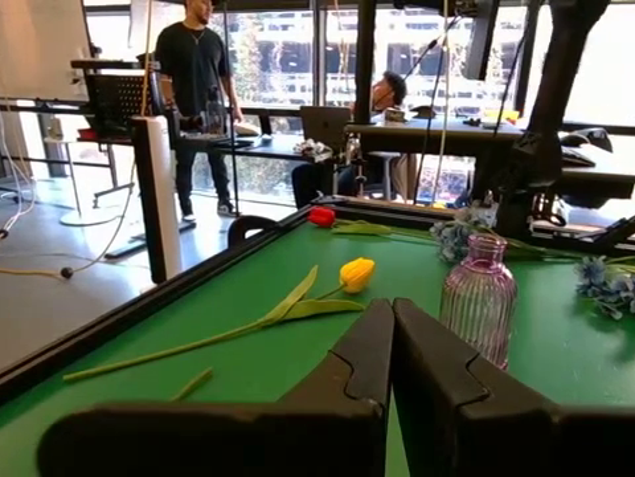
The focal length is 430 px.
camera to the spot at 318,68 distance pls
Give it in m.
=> 3.190m
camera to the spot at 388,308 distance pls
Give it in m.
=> 0.097m
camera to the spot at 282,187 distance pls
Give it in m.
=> 3.335m
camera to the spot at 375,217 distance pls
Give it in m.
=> 0.789m
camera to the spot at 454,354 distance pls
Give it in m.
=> 0.072m
